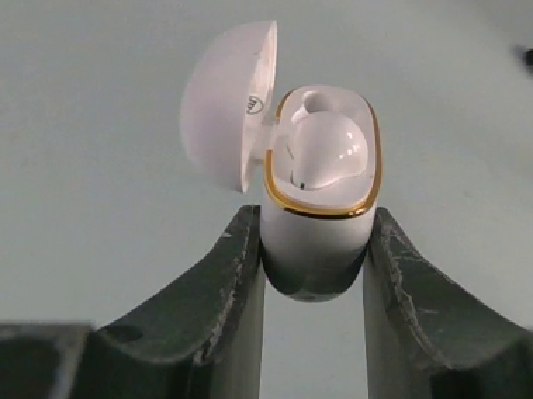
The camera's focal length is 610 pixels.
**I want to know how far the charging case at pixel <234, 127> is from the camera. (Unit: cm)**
Close to 10.7 cm.

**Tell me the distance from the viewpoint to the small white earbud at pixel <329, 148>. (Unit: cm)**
Maybe 11.2 cm.

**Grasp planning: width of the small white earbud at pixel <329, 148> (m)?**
It's about 0.015 m across.

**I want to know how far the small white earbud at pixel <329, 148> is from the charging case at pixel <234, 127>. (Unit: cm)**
Roughly 1.8 cm.

